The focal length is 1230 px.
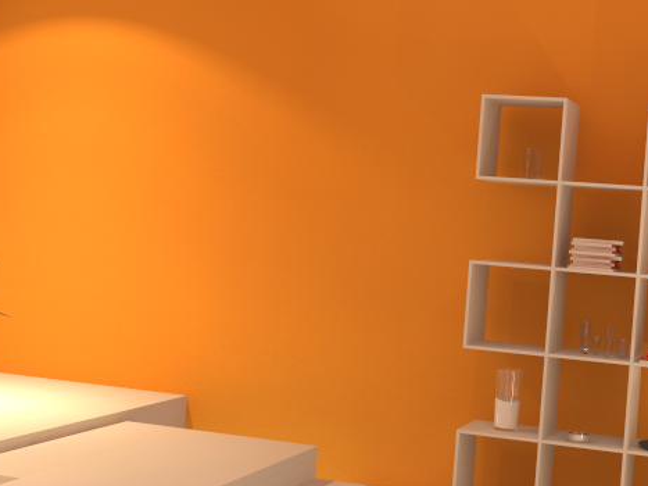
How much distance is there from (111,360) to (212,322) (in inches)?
25.5

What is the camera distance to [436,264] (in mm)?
6243

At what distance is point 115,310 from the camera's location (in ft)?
22.7

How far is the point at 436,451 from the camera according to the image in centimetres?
624

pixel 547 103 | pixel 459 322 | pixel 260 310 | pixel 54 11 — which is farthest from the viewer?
pixel 54 11

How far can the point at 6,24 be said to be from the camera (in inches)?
283

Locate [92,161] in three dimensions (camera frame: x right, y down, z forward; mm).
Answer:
(-1274, -451, 6972)

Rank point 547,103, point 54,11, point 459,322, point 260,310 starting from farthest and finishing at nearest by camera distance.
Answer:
point 54,11 > point 260,310 > point 459,322 > point 547,103

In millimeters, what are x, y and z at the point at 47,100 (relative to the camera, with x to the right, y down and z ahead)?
(-1538, -800, 7080)

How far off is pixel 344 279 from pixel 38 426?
5.61ft

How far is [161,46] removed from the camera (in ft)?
22.4

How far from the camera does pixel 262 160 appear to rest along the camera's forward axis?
6.59 m

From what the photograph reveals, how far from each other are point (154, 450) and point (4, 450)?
2.02 feet

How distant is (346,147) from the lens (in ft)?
21.1

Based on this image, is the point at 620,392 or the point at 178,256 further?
the point at 178,256

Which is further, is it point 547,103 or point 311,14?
point 311,14

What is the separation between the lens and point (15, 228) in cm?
715

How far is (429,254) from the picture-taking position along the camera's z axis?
6.25 meters

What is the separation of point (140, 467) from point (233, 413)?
156 centimetres

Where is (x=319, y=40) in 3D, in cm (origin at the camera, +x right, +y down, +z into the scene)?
(-2, -106, 648)

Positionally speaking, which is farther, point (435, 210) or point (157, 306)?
point (157, 306)

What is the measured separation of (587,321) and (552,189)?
0.71m

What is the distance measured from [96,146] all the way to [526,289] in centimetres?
255
